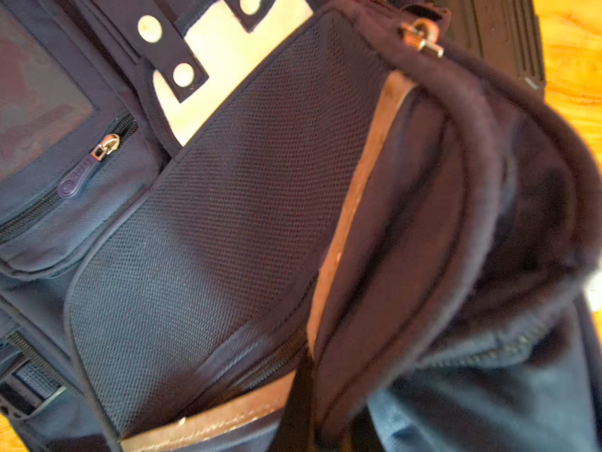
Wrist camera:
depth diff the surface at (540, 83) - the surface at (327, 374): 18 cm
the surface at (348, 430) z-depth: 6 cm
the surface at (345, 235) depth from viewpoint: 9 cm
which nearer the surface at (329, 275) or the surface at (56, 217): the surface at (329, 275)
line length the surface at (540, 83) to the surface at (345, 235): 35 cm
the surface at (54, 332) distance from viewpoint: 18 cm
